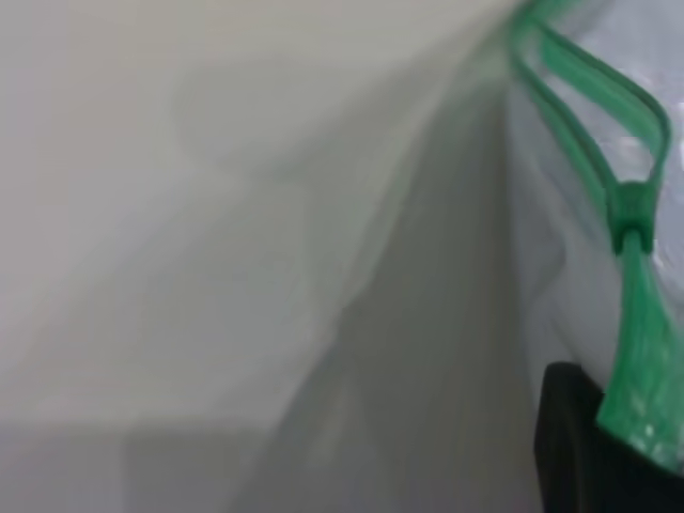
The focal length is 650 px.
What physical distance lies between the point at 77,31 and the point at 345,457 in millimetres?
100

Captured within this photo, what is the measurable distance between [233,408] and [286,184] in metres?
0.048

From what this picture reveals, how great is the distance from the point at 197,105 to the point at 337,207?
3.6 centimetres

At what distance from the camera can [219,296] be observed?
128 mm

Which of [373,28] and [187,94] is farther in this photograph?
[373,28]

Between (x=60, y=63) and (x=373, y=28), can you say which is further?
(x=373, y=28)

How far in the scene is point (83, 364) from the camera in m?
0.115

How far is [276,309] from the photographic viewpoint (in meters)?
0.132

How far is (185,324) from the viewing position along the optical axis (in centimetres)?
12.3

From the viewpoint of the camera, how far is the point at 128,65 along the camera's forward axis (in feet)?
0.435

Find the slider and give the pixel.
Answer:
(631, 214)

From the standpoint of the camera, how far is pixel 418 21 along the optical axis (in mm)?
169

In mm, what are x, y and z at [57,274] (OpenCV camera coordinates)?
(-51, 2, 116)

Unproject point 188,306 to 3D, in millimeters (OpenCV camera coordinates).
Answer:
(-31, 8, 125)

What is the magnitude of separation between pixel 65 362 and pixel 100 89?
0.053 m

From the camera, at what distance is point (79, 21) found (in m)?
0.131

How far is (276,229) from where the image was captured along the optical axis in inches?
5.38

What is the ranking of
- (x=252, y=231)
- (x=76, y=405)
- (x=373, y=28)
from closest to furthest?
(x=76, y=405) < (x=252, y=231) < (x=373, y=28)
